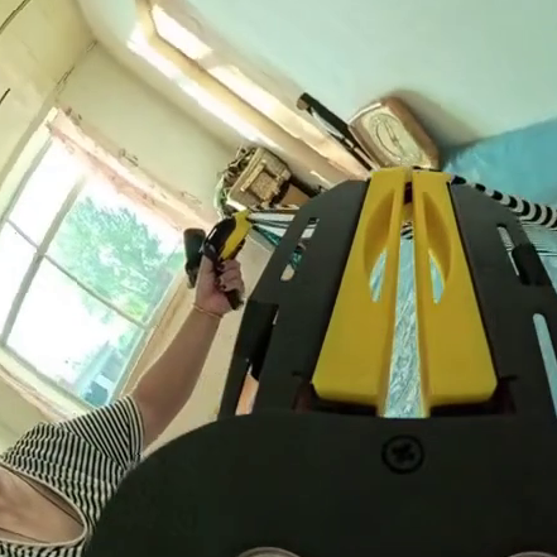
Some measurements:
**Question:** Check which of pixel (148, 11) and pixel (414, 120) is farther from the camera.
**Answer:** pixel (148, 11)

**Question:** Check which of pixel (430, 106) and pixel (200, 162) is farther from the camera.
**Answer:** pixel (200, 162)

**Question:** Check which of pixel (89, 222) and pixel (173, 3) is farther from the camera.
**Answer:** pixel (89, 222)

**Question:** What depth would a depth sensor at the camera report for pixel (202, 120)?
**Answer:** about 262 centimeters

